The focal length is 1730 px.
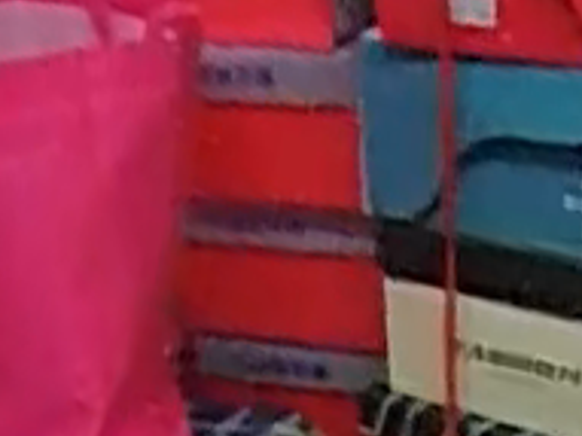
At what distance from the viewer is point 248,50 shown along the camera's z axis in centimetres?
119.0

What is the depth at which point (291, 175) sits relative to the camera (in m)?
1.19

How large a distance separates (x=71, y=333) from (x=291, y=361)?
0.28 m

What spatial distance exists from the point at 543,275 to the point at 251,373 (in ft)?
1.14

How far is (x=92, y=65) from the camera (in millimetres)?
1018

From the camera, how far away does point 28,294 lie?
1.02m

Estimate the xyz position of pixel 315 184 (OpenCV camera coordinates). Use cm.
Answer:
(1.7, -2.3, 117.7)

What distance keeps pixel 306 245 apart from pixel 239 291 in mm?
102

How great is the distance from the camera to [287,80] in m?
1.16

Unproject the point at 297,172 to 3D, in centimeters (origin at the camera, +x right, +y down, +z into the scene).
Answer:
(0.4, -3.1, 118.8)

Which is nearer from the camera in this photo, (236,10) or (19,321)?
(19,321)

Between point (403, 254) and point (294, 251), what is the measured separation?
5.45 inches

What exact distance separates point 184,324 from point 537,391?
0.38 m

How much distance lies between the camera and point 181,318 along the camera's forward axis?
1.34 meters

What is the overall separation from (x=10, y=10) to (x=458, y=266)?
41.1cm

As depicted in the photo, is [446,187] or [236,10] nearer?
[446,187]

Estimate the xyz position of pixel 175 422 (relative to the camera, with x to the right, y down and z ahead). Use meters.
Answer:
(-0.074, 0.130, 1.109)

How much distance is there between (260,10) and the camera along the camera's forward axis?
1174 mm

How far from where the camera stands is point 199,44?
119.1cm

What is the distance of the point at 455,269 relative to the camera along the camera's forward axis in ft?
3.49
